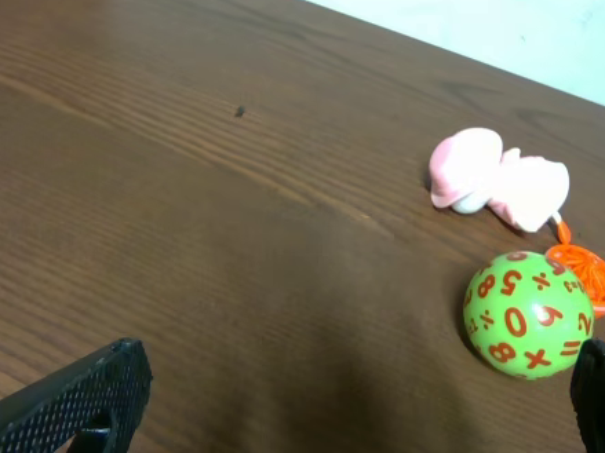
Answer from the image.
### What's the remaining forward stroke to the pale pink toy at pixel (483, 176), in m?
0.219 m

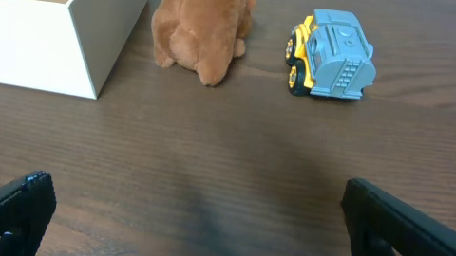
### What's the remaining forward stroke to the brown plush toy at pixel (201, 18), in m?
0.201 m

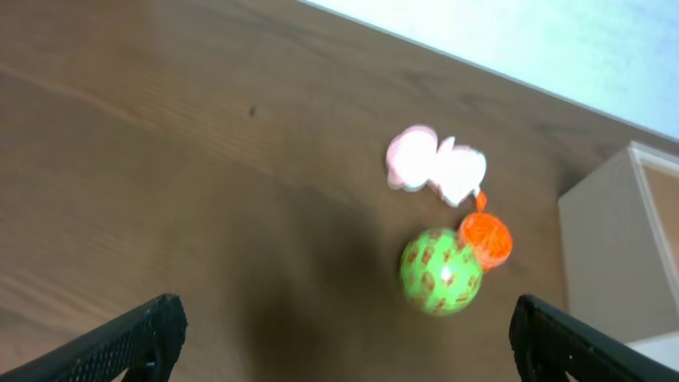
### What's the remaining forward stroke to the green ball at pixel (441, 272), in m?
0.132 m

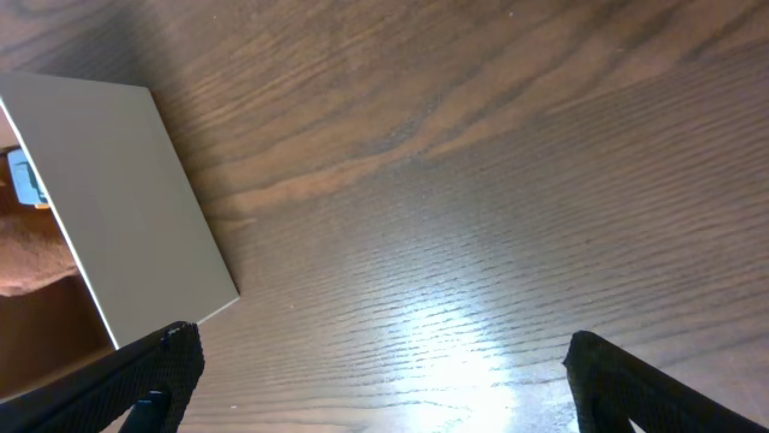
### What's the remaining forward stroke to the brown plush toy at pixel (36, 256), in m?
0.186 m

